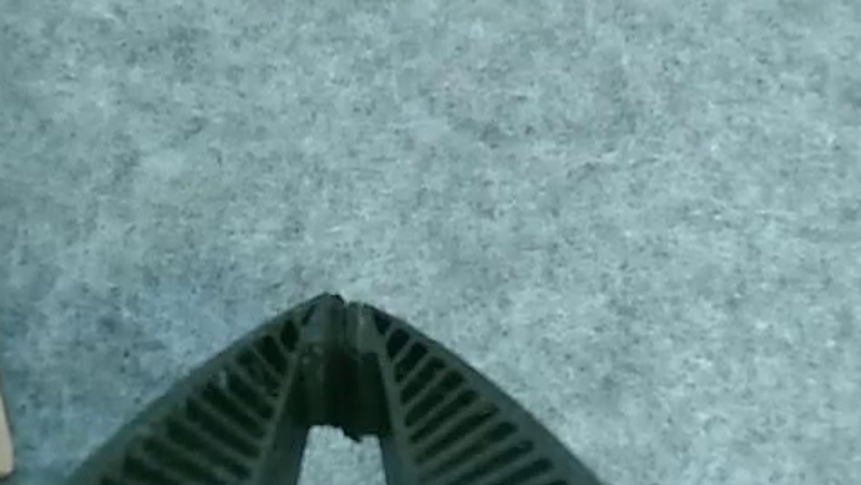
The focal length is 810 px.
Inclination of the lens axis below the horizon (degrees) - 76°
